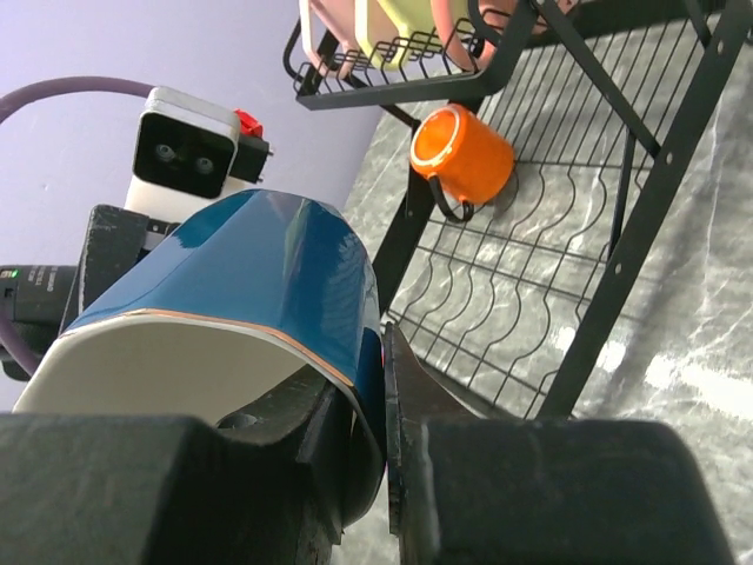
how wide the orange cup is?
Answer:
11.6 centimeters
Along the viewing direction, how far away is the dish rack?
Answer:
47.6 centimeters
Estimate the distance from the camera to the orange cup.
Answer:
49.0 centimeters
